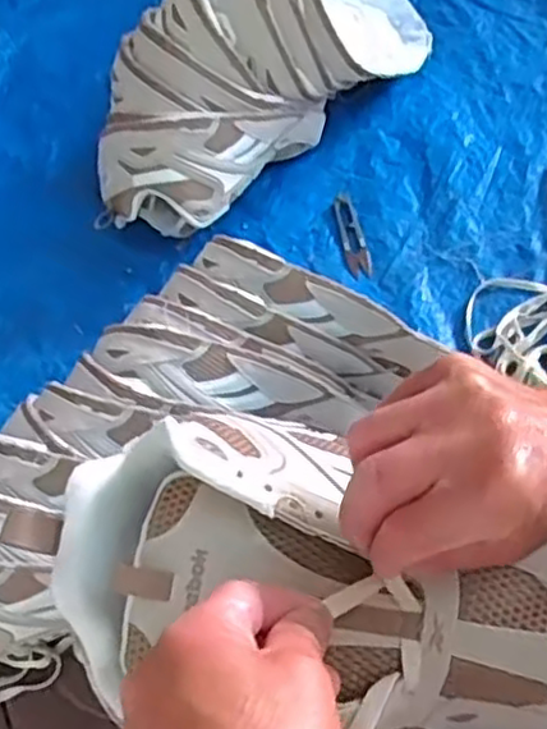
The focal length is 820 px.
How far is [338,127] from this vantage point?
35.71 inches

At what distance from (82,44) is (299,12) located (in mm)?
393

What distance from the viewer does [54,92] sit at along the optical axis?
3.363 ft

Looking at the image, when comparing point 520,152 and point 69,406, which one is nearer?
point 69,406

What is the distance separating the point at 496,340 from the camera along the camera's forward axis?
782 mm

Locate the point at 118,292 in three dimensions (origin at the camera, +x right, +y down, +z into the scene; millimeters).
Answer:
(-159, -73, 860)

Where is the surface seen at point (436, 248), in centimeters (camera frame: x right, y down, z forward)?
(16.9, -11.9, 84.4)

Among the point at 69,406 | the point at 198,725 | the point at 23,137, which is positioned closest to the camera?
the point at 198,725

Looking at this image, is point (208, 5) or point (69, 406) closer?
point (69, 406)

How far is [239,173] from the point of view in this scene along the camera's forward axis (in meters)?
0.81

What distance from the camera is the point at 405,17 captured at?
0.96 m

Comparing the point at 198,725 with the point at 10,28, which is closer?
the point at 198,725

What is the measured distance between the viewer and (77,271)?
88.1 centimetres

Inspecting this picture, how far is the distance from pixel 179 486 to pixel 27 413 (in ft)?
1.14

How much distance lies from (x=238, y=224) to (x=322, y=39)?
20.1 centimetres

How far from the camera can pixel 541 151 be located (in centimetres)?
88.2

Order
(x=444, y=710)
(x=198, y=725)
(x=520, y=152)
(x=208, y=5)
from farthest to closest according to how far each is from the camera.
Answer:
(x=520, y=152) → (x=208, y=5) → (x=444, y=710) → (x=198, y=725)

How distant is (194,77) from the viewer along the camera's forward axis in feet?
2.55

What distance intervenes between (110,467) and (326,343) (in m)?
0.34

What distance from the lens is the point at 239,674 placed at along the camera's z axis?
23.0 cm

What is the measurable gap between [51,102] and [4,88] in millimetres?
55

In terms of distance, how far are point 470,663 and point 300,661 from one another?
101 mm

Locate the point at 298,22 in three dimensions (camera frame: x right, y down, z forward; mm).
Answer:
(24, -316, 776)
